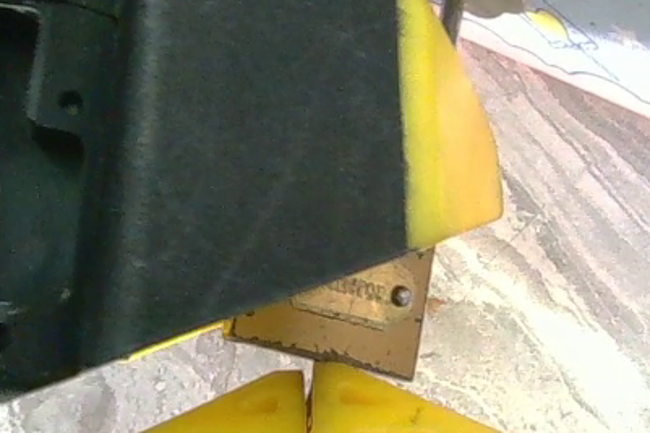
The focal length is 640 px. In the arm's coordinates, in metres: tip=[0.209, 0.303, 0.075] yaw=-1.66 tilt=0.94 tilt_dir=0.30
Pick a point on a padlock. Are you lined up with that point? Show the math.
Padlock: at (344, 323)
Spot straight below the gripper: (310, 401)
Offset right in the image ≈ 0.006 m
Offset up in the image ≈ 0.011 m
Image right, in the arm's axes = (cos(yaw), sin(yaw)) = (cos(-1.66), sin(-1.66)) = (-0.089, -0.996)
Image up, in the arm's axes = (-sin(yaw), cos(yaw)) = (0.996, -0.089)
Move = offset right * image right + offset up * image up = 0.006 * (-0.089, -0.996) + 0.011 * (0.996, -0.089) = (0.010, -0.007) m
Goal = tip + move = (0.209, 0.303) + (0.010, -0.007) = (0.219, 0.296) m
Distance to move = sqrt(0.010^2 + (-0.007)^2) = 0.012 m
Lined up (within 0.02 m)? 0.012 < 0.02, so yes
